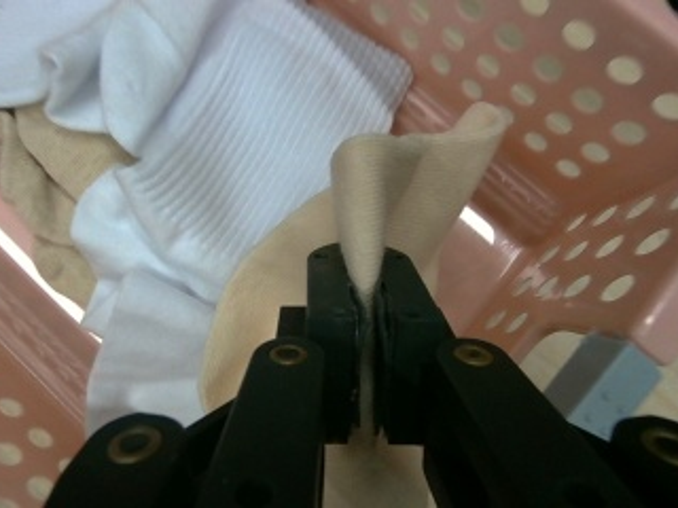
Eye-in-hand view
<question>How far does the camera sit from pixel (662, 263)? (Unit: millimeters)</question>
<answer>109 millimeters.</answer>
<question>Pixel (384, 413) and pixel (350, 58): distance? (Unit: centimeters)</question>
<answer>13.9 centimeters.</answer>
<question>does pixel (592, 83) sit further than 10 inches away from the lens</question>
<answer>No.</answer>
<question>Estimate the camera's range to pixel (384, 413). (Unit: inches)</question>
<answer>3.2 inches.</answer>
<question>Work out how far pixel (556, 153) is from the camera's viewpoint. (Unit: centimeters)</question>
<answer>16.5 centimeters.</answer>
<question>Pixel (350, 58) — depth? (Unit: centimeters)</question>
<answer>17.5 centimeters.</answer>
